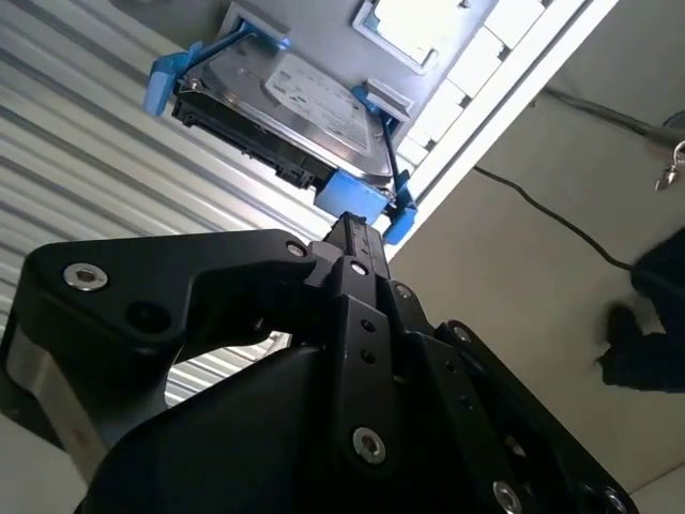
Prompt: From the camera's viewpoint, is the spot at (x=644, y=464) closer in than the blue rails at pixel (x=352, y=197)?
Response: No

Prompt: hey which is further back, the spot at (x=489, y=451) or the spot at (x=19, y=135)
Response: spot at (x=19, y=135)

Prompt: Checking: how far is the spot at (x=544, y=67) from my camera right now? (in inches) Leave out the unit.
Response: 11.7

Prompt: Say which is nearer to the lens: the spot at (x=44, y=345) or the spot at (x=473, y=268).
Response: spot at (x=44, y=345)

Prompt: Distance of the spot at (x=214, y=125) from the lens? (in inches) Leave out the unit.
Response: 6.5

